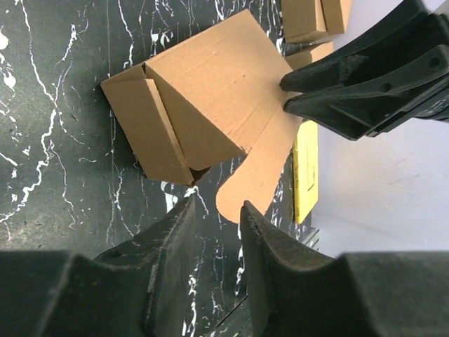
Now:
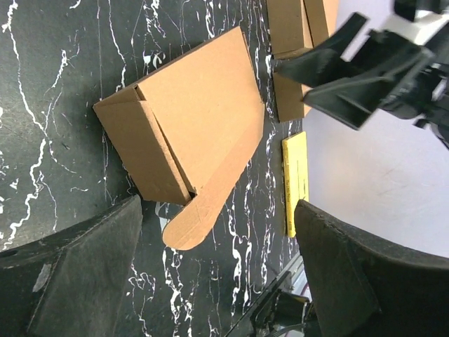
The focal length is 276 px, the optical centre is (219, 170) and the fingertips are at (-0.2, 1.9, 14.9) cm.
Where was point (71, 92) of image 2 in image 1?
[80, 66]
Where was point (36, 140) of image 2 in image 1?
[46, 110]
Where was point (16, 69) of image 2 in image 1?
[28, 41]
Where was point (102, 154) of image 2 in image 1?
[110, 127]
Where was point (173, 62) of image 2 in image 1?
[182, 40]
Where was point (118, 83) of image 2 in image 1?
[126, 59]
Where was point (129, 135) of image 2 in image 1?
[135, 111]
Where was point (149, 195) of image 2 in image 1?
[153, 174]
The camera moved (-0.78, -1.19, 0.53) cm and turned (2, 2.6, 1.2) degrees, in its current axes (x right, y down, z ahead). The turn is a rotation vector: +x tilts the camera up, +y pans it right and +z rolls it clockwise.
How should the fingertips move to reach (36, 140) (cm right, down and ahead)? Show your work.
In image 1: (46, 110)
Lens distortion: small
Without the rotation = (46, 110) rotated by (-2, -2.6, -1.2) degrees = (28, 122)
Disparity in y = 122 - 140 = -18 px
Pixels from centre = 122 - 170 = -48 px
Depth = (focal length * move down - pixels from centre * move ahead) / disparity = (276 * (-1.19) - (-48) * 0.53) / (-18) = (-328.44 - (-25.44)) / (-18) = -303 / (-18) = 16.8 cm
Right of the camera ≈ -11.3 cm
Down from the camera ≈ -1.8 cm
Offset = (right, down, depth) - fingertips = (-11.3, -1.8, 16.8) - (-0.2, 1.9, 14.9) = (-11.1, -3.7, 1.9) cm
Would the fingertips close on that exact spot? no
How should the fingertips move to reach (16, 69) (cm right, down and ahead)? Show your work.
In image 1: (28, 41)
Lens distortion: small
Without the rotation = (28, 41) rotated by (-2, -2.6, -1.2) degrees = (9, 53)
Disparity in y = 53 - 69 = -16 px
Pixels from centre = 53 - 170 = -117 px
Depth = (focal length * move down - pixels from centre * move ahead) / disparity = (276 * (-1.19) - (-117) * 0.53) / (-16) = (-328.44 - (-62.01)) / (-16) = -266.43 / (-16) = 16.7 cm
Right of the camera ≈ -12.5 cm
Down from the camera ≈ -6.2 cm
Offset = (right, down, depth) - fingertips = (-12.5, -6.2, 16.7) - (-0.2, 1.9, 14.9) = (-12.3, -8.1, 1.8) cm
Would the fingertips close on that exact spot? no
